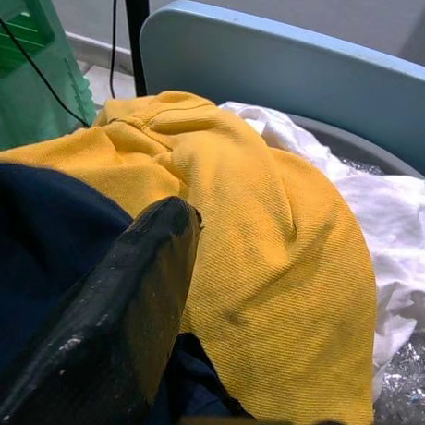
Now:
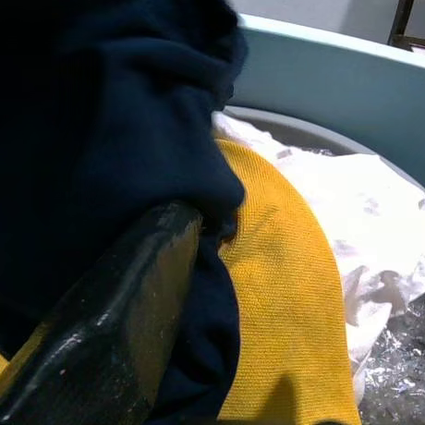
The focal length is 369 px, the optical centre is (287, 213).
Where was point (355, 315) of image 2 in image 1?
[382, 325]
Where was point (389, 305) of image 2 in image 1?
[414, 321]
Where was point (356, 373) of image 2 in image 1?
[375, 376]
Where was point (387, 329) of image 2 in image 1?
[409, 342]
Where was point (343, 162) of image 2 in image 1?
[390, 182]
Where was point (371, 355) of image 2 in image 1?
[391, 362]
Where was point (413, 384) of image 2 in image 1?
out of view
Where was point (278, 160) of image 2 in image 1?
[334, 175]
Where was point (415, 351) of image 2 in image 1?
out of view
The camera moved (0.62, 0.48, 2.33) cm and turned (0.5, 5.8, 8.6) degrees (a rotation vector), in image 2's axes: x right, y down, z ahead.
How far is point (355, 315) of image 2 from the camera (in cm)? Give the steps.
Same point in image 1: (382, 325)
Lens distortion: small
Without the rotation = (382, 325) rotated by (-0.5, -5.8, -8.6) degrees = (359, 314)
Parallax in x = 359 − 355 = 4 px, too small to triangulate
Depth by eye ≈ 17.0 cm
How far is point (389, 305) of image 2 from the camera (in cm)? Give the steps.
Same point in image 1: (414, 321)
Lens distortion: small
Without the rotation = (414, 321) rotated by (-0.5, -5.8, -8.6) degrees = (388, 304)
Parallax in x = 388 − 389 = -1 px, too small to triangulate
Depth by eye ≈ 17.7 cm
